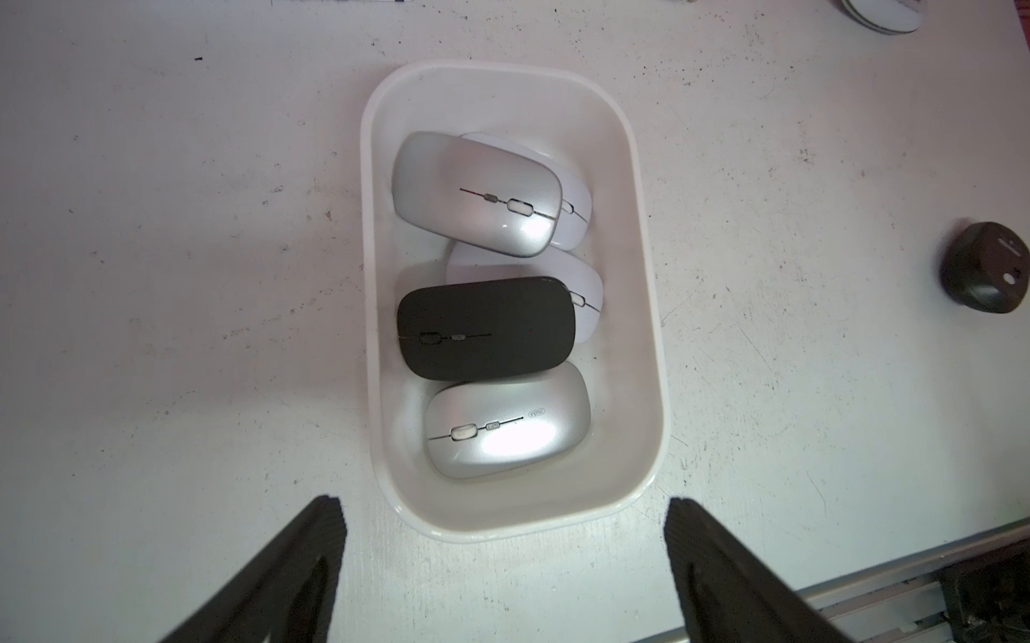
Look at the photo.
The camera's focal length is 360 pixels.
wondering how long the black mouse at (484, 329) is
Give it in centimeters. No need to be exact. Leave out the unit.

11

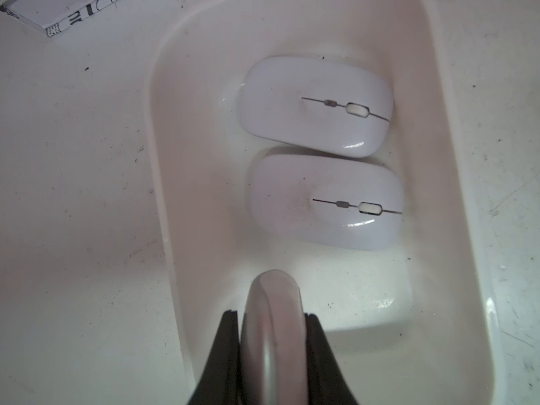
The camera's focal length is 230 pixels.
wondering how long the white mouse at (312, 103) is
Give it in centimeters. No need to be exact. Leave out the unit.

11

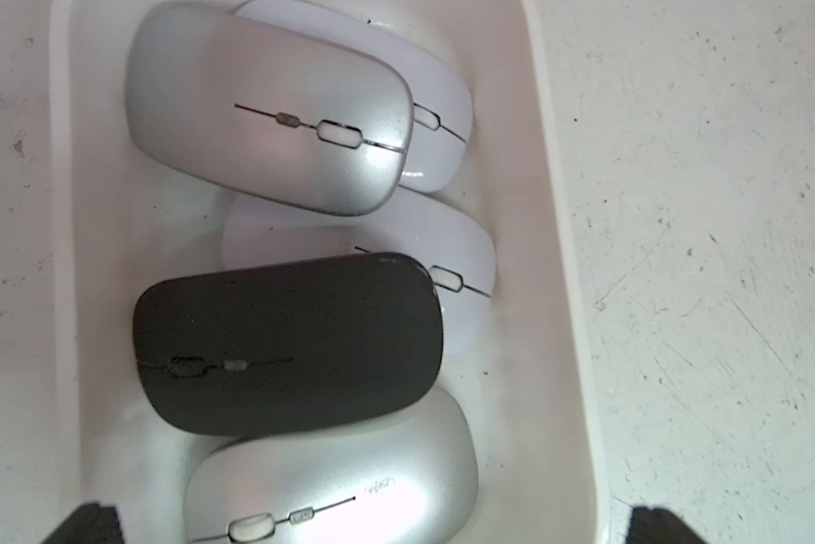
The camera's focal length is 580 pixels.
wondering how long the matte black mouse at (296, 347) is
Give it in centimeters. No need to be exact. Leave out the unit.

11

